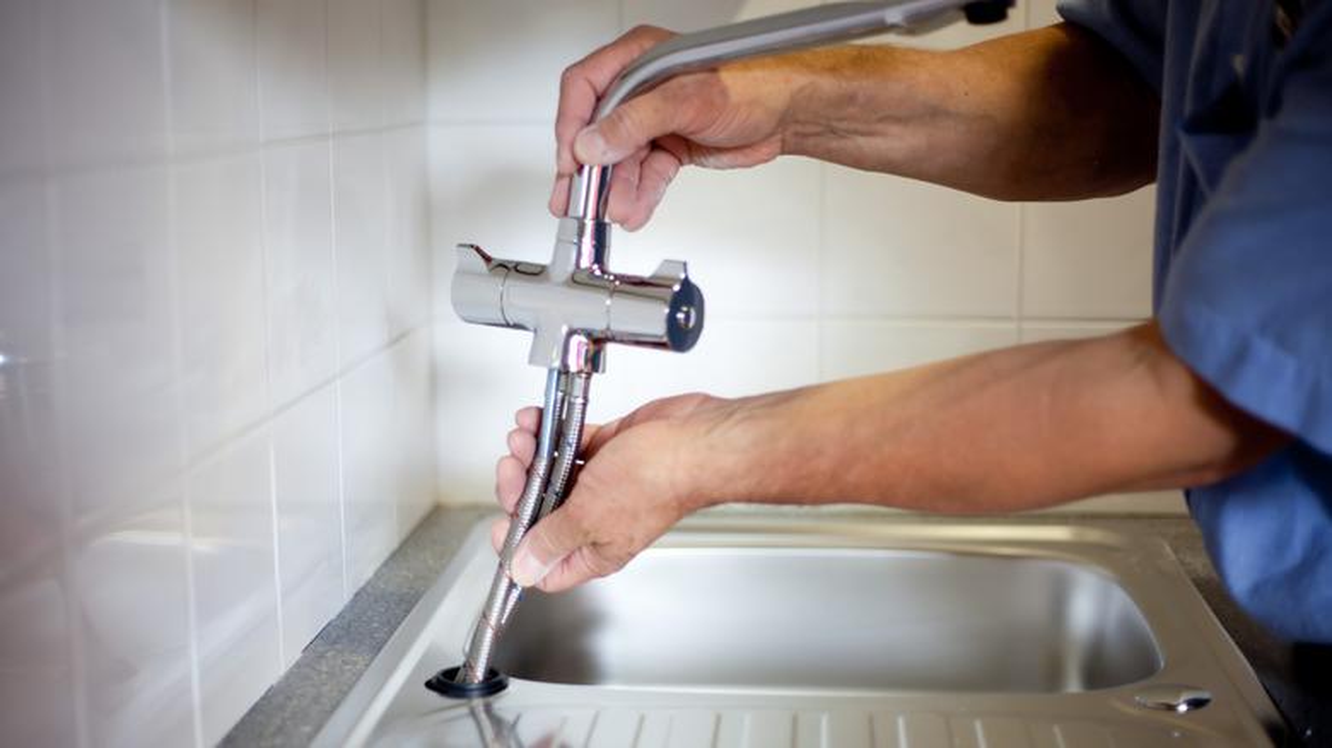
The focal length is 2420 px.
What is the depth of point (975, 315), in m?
1.561
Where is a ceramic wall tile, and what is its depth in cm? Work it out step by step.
Position in the image: (115, 338)
Endpoints: (111, 171), (122, 509)
Span in pixels = sqrt((122 - 111)**2 + (509 - 171)**2) = 338 px
Physical span ~ 14.4 cm
Depth = focal length * physical span / span in pixels = 2420 * 14.4 / 338 = 103.1 cm
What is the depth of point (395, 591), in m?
1.378
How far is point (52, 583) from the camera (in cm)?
98.6
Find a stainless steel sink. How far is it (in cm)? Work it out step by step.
Position in the image: (837, 625)
Endpoints: (514, 620), (1150, 631)
Span in pixels = sqrt((1150 - 514)**2 + (631 - 620)**2) = 636 px
Physical span ~ 38.8 cm
Depth = focal length * physical span / span in pixels = 2420 * 38.8 / 636 = 147.6 cm
